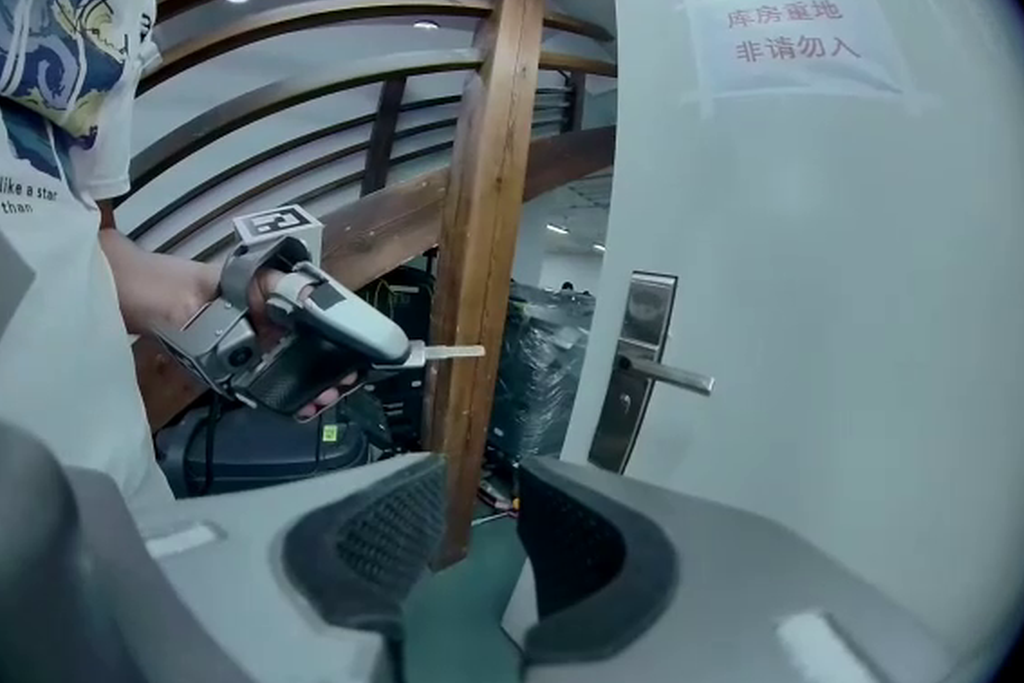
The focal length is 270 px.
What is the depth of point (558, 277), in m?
2.703
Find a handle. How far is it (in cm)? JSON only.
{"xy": [683, 380], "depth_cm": 27.1}
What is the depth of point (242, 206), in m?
1.270
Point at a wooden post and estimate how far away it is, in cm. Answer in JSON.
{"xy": [490, 154], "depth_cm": 59.0}
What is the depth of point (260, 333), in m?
0.172
